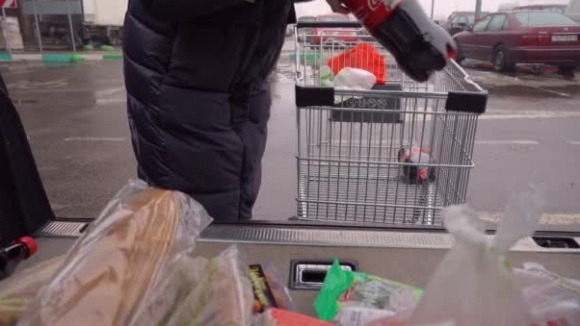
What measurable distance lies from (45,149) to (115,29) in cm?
1436

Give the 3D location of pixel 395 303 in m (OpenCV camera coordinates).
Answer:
(0.19, 0.25, 0.89)

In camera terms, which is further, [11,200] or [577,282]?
[11,200]

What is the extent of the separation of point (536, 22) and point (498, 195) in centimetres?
805

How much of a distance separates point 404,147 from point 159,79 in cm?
127

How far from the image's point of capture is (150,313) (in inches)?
26.1

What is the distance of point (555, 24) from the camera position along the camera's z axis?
9.92m

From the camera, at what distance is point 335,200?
200cm

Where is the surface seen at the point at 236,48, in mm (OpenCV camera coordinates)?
(-131, -282, 1220)

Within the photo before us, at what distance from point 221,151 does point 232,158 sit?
0.18ft

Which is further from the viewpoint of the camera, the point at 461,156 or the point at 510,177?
the point at 510,177

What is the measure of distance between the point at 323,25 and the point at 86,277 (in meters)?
1.65

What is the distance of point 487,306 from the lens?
0.58 meters

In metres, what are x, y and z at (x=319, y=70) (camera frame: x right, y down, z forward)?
(0.13, -0.40, 2.17)

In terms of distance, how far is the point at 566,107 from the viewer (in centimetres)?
696

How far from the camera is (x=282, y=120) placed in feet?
19.6

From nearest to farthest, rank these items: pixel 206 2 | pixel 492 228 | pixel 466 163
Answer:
pixel 206 2 < pixel 492 228 < pixel 466 163

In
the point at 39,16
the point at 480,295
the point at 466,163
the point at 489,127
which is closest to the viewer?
the point at 480,295

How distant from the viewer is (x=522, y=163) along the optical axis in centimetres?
440

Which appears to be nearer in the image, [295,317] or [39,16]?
[295,317]

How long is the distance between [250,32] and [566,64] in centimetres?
1107

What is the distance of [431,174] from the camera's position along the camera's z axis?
2.01 m

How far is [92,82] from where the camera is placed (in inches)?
366
